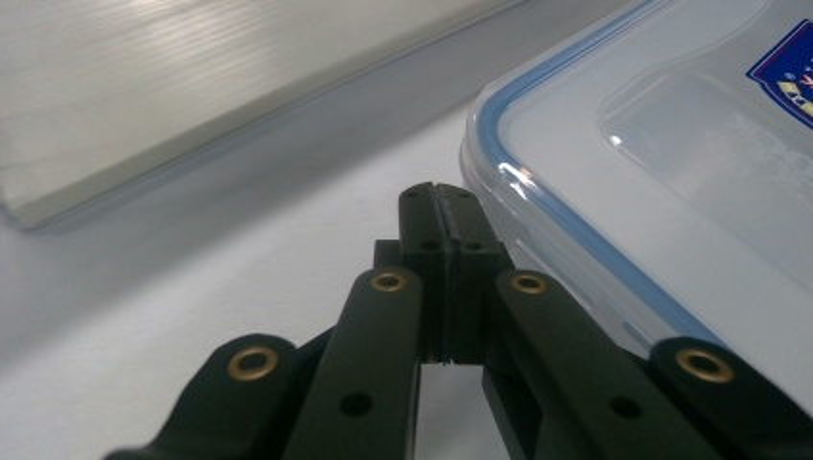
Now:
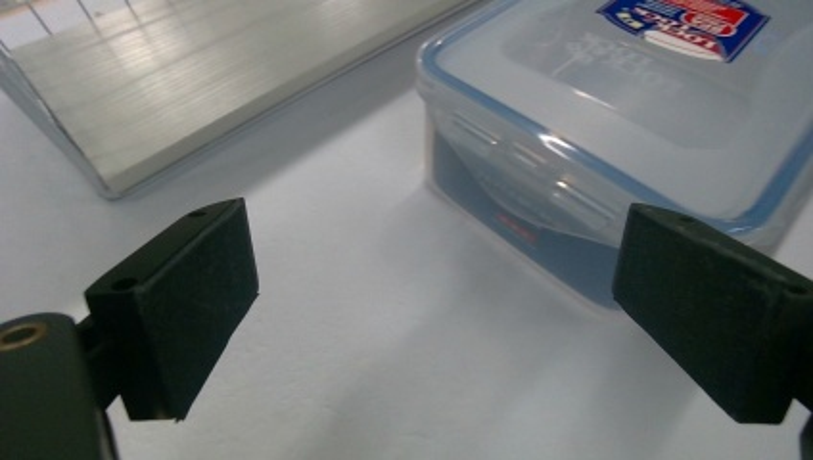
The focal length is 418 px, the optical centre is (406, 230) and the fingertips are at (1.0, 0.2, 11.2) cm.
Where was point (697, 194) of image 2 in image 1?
out of view
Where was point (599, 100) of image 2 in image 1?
[753, 251]
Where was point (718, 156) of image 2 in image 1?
out of view
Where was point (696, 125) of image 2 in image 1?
out of view
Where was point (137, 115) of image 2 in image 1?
[76, 104]
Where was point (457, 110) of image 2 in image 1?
[530, 234]
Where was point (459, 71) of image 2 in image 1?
[533, 156]
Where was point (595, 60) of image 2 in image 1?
[754, 172]
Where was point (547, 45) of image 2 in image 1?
[675, 128]
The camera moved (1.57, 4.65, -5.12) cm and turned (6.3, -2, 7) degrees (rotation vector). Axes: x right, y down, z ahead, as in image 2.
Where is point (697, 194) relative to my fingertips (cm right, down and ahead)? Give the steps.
In image 1: out of view, so can't triangulate
Estimated depth ≈ 11.6 cm
Right of the camera = (x - centre x) * depth / focal length = (697 - 406) * 11.6 / 418 = 8.1 cm
Down from the camera = (y - centre y) * depth / focal length = (194 - 230) * 11.6 / 418 = -1.0 cm
From the fingertips = (right, down, depth) - fingertips = (8.1, -1.0, 11.6) - (1.0, 0.2, 11.2) = (7.1, -1.2, 0.4) cm
Would the fingertips close on that exact spot? no
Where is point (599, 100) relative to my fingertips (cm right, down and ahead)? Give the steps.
In image 1: (753, 251)
Lens distortion: small
Without the rotation = (753, 251) rotated by (-6.3, 2, -7) degrees = (783, 254)
Shift in x = 783 - 599 = 184 px
Pixels from centre = 783 - 406 = 377 px
Depth = (focal length * move right - pixels from centre * move ahead) / shift = (418 * 1.57 - 377 * (-5.12)) / 184 = (656.26 - (-1930.24)) / 184 = 2586.5 / 184 = 14.1 cm
Right of the camera = (x - centre x) * depth / focal length = (599 - 406) * 14.1 / 418 = 6.5 cm
Down from the camera = (y - centre y) * depth / focal length = (100 - 230) * 14.1 / 418 = -4.4 cm
From the fingertips = (right, down, depth) - fingertips = (6.5, -4.4, 14.1) - (1.0, 0.2, 11.2) = (5.5, -4.6, 2.9) cm
Would the fingertips close on that exact spot? no
